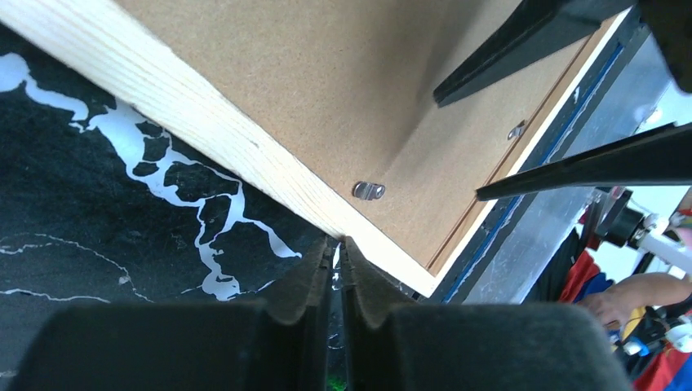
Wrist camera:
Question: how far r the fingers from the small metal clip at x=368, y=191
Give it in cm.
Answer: About 2.8 cm straight-line.

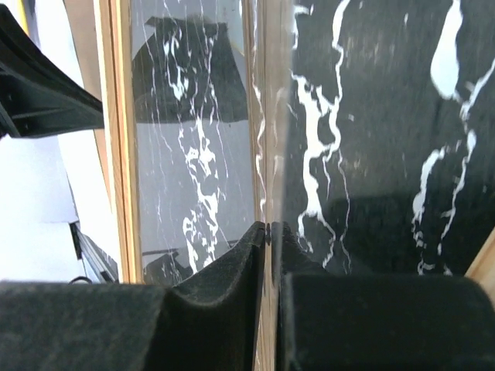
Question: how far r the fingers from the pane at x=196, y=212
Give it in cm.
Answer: About 11.8 cm straight-line.

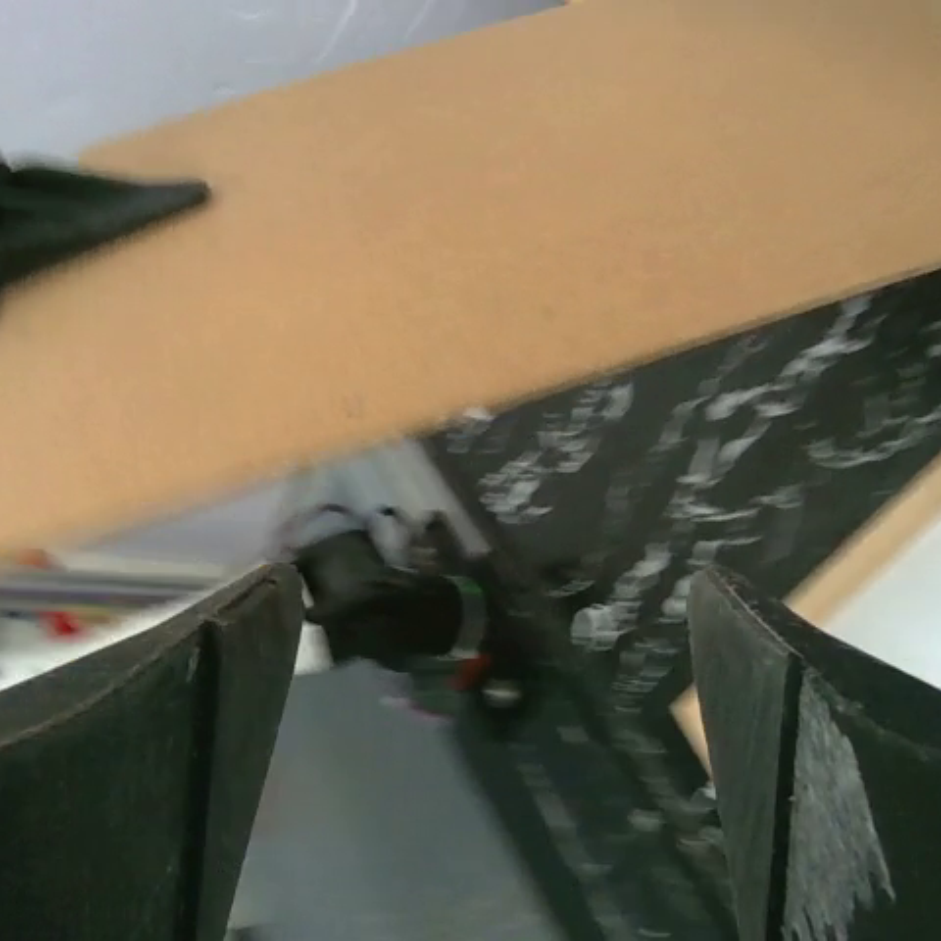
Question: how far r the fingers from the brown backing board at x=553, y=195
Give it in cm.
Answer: About 14.2 cm straight-line.

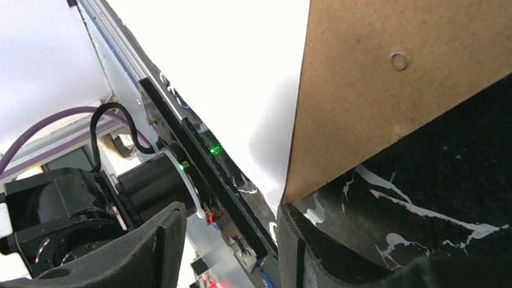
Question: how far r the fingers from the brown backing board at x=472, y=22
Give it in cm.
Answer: About 11.2 cm straight-line.

